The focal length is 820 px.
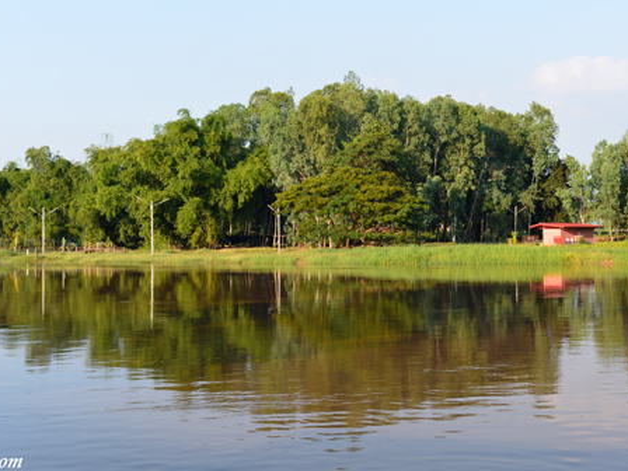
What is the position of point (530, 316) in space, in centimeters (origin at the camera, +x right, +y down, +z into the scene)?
(673, 251, 2510)

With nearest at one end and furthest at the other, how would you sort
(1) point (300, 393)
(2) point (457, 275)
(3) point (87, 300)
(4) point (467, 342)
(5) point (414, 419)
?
(5) point (414, 419)
(1) point (300, 393)
(4) point (467, 342)
(3) point (87, 300)
(2) point (457, 275)

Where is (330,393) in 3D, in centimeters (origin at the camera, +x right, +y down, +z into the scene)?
(26, 251, 1312)

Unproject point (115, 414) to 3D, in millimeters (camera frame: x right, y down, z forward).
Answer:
(-2781, 2522, 11917)

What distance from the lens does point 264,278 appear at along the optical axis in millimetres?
50616

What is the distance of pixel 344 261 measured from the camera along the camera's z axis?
70435 mm

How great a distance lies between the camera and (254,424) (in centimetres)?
1103

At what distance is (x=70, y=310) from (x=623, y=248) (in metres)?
52.2

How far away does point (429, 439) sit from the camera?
9.94m

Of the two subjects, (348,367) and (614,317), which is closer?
(348,367)

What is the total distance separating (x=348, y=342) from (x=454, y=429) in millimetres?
9312

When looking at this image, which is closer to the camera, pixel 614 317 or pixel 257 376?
pixel 257 376

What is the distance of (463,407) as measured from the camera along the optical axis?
11.7 m

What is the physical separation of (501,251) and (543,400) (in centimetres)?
5694

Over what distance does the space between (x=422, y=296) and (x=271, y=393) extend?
21.4 metres

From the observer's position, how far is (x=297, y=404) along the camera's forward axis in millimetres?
12300

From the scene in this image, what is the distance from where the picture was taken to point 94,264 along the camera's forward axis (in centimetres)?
8166

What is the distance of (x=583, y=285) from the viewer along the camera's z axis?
39690 millimetres

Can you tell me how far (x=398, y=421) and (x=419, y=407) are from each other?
0.96 meters

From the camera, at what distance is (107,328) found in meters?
23.5

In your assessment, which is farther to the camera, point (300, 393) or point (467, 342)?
point (467, 342)

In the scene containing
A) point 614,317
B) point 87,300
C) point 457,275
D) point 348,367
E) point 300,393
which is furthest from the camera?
point 457,275

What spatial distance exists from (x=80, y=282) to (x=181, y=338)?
29.5m
